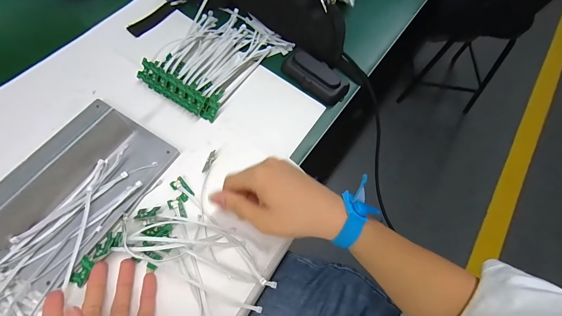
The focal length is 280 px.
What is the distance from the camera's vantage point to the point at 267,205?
10.98 inches

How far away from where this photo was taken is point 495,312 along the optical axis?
26.1 cm

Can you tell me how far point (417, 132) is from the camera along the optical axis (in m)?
1.40

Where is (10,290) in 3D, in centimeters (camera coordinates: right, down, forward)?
(-27.3, 13.4, 27.9)

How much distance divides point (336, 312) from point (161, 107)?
383mm

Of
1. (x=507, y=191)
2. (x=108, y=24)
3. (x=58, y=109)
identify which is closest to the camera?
(x=58, y=109)

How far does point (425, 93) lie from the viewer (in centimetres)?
131.9

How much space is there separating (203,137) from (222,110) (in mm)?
50

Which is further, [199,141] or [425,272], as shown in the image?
[199,141]

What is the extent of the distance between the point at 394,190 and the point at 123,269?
1.43m

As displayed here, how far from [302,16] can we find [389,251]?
0.36m

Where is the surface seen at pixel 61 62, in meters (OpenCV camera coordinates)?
(-0.318, -0.139, 0.400)

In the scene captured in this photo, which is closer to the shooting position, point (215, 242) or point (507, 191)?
point (215, 242)

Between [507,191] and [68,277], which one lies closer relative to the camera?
[68,277]

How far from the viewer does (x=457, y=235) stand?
1.31 metres

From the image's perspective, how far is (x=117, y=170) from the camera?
336mm

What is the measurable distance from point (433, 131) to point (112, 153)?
142.4 centimetres

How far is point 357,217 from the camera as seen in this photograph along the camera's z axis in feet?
0.89

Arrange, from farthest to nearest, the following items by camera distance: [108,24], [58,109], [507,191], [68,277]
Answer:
[507,191]
[108,24]
[58,109]
[68,277]

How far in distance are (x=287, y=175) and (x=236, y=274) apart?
0.433ft

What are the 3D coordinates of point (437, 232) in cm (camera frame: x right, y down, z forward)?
(77.4, 37.0, 136.8)

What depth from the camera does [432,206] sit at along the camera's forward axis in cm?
137.8

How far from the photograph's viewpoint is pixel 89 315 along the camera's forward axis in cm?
26.9
